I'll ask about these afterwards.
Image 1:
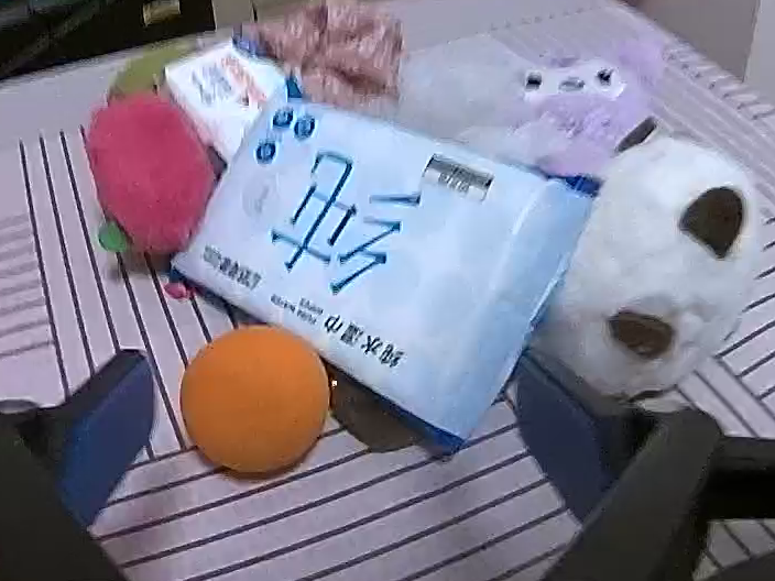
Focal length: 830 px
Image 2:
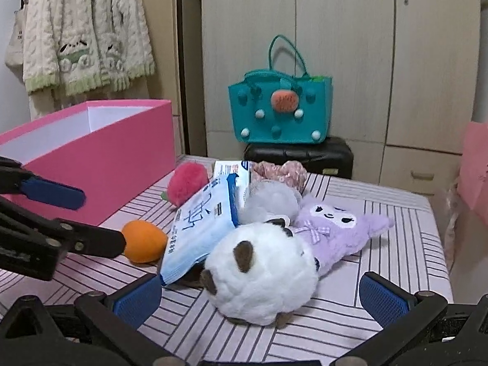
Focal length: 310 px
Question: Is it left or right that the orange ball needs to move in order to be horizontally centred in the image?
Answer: right

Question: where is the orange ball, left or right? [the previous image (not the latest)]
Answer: left

